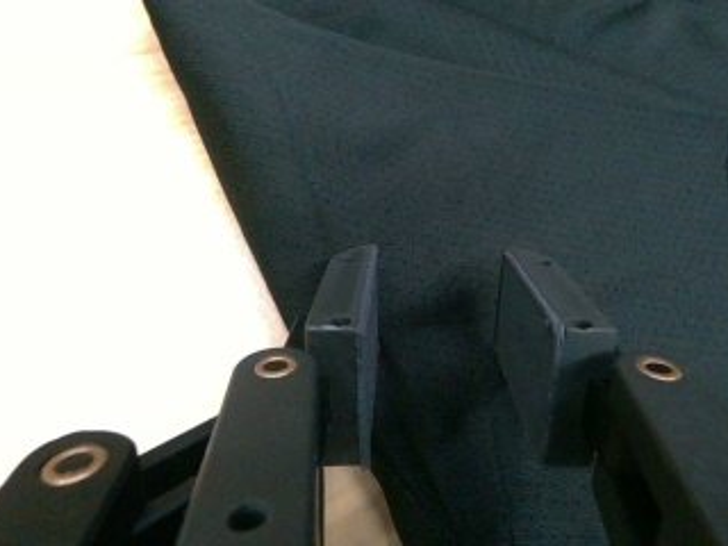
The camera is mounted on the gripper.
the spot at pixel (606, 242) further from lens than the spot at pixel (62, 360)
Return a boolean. True
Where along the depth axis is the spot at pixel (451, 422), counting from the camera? It's roughly 0.101 meters from the lens.
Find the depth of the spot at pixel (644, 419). It's roughly 0.059 meters from the lens.
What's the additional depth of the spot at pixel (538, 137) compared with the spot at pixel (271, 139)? Around 0.041 meters deeper.
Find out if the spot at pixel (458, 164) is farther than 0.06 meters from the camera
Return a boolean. True
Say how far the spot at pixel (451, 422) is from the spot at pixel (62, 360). I get 0.081 meters.
